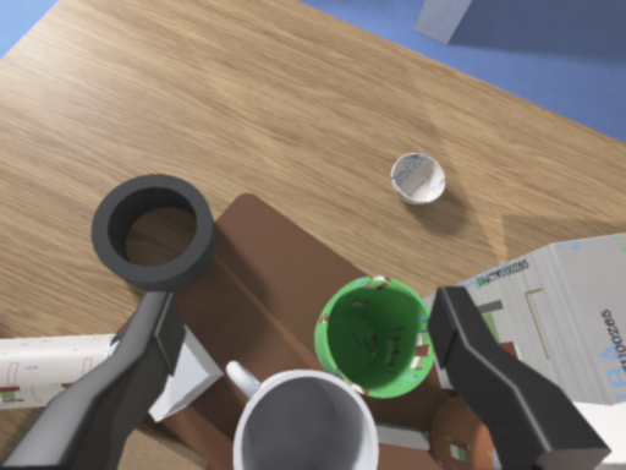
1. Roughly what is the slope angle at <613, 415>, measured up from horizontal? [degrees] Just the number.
0
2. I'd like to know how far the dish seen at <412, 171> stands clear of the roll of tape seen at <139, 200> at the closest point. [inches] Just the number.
8
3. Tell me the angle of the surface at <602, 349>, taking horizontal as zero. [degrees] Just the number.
0
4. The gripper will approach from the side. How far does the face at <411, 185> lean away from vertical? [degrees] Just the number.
90
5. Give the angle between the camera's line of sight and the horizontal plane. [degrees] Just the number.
69
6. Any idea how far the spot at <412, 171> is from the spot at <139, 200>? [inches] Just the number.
12
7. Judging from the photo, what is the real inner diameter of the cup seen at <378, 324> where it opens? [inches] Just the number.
3
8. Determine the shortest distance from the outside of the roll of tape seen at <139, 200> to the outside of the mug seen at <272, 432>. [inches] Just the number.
3
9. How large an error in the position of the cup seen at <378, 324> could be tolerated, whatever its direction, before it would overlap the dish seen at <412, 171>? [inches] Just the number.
5
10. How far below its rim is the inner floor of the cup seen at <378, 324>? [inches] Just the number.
4
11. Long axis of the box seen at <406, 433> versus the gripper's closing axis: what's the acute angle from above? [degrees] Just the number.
10
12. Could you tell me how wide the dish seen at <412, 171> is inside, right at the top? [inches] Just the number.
2
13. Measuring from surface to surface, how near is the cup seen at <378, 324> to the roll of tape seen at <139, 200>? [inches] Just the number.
5
